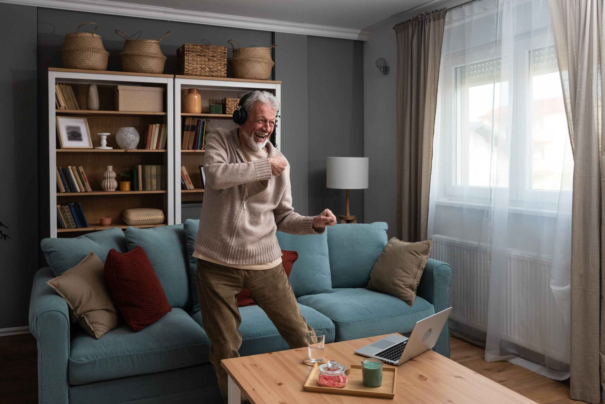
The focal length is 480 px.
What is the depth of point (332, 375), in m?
1.555
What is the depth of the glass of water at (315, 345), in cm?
170.3
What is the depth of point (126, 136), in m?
3.816
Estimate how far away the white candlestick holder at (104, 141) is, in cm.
376.8
